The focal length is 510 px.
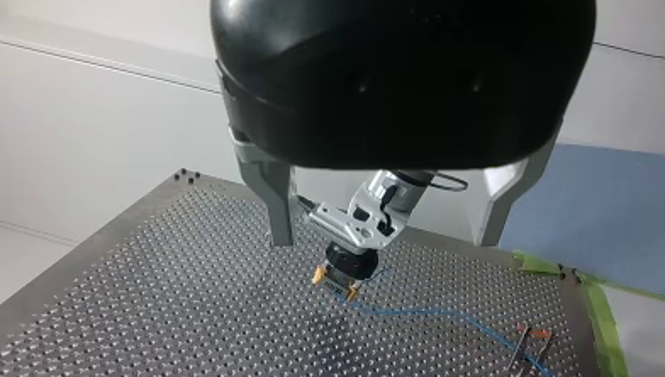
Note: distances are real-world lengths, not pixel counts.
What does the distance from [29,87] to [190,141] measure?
52.5 cm

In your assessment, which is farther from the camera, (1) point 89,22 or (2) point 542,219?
(1) point 89,22

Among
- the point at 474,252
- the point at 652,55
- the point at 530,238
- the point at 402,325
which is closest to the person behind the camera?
the point at 402,325

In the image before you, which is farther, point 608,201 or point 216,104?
point 216,104

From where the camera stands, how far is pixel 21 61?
62.23 inches

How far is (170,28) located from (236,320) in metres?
1.263

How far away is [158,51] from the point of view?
168.6 centimetres

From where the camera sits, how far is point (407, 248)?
3.105 feet

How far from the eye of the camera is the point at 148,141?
1.608 metres

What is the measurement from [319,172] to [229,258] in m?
0.723

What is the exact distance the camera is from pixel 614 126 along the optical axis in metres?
1.470

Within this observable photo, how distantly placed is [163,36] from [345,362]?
1382mm

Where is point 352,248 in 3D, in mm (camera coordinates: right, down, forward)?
(23, 72, 614)

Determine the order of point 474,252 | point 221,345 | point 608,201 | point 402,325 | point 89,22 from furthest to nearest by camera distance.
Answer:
point 89,22, point 608,201, point 474,252, point 402,325, point 221,345

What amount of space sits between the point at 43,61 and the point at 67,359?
124.4 centimetres

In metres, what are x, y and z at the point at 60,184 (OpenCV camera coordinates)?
(-0.908, -0.013, 1.756)

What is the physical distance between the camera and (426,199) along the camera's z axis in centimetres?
149.0

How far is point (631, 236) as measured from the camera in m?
1.082

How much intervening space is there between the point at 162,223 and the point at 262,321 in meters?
0.293

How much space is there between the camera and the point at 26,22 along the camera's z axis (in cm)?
173.7

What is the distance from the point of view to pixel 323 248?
2.953 feet

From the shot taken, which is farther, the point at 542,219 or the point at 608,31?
the point at 608,31

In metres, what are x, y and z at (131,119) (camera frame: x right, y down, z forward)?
(-0.605, -0.206, 1.586)
